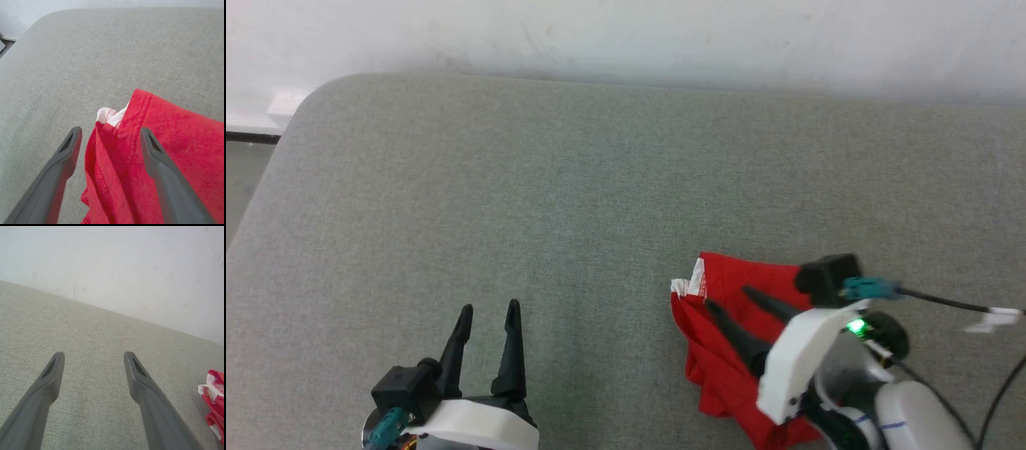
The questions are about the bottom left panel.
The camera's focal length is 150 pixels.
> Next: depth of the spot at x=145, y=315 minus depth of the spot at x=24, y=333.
34.9 centimeters
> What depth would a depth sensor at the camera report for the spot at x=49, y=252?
46.3 centimeters
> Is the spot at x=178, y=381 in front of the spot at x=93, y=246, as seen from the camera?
yes
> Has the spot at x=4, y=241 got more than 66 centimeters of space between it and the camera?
no
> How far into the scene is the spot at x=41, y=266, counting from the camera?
48.9 centimeters
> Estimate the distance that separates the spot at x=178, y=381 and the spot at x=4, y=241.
61.5 centimeters
